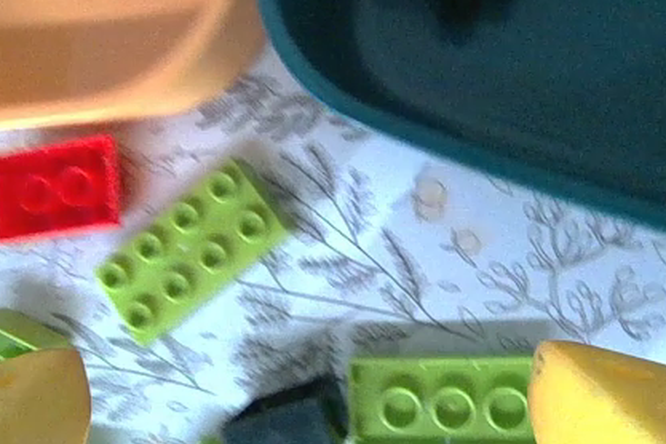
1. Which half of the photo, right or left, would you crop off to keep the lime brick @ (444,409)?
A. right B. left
B.
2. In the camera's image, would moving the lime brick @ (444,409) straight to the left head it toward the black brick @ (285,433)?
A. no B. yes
B.
